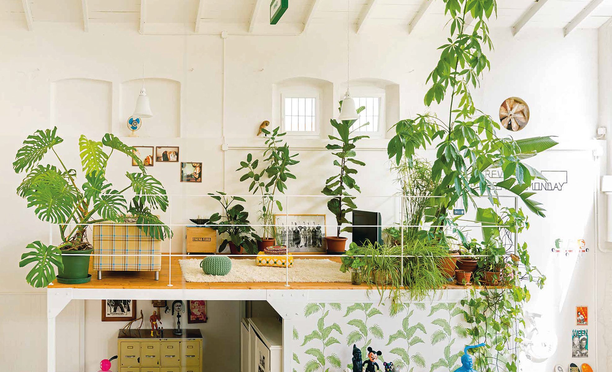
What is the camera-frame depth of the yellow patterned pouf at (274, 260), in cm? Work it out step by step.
Edge pixels: (255, 258), (293, 260)
True size parallel to the image plane ≈ 38.7 cm
Apparent size = √((293 − 255)² + (260 − 258)²) = 38 px
Focal length ≈ 500 px
Depth = focal length × true size ÷ apparent size = 500 × 38.7 ÷ 38 = 509.2 cm
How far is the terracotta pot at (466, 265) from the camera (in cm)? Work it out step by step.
Edge pixels: (456, 263), (477, 265)
True size parallel to the image plane ≈ 18.1 cm
Apparent size = √((477 − 456)² + (265 − 263)²) = 21 px
Depth = focal length × true size ÷ apparent size = 500 × 18.1 ÷ 21 = 431.0 cm
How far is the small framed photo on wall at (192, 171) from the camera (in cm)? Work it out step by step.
Edge pixels: (180, 172), (202, 172)
True size parallel to the image plane ≈ 26.6 cm
Apparent size = 202 − 180 = 22 px
Depth = focal length × true size ÷ apparent size = 500 × 26.6 ÷ 22 = 604.5 cm
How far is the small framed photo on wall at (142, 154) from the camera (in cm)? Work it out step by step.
Edge pixels: (131, 159), (154, 159)
True size parallel to the image plane ≈ 27.0 cm
Apparent size = 154 − 131 = 23 px
Depth = focal length × true size ÷ apparent size = 500 × 27.0 ÷ 23 = 587.0 cm
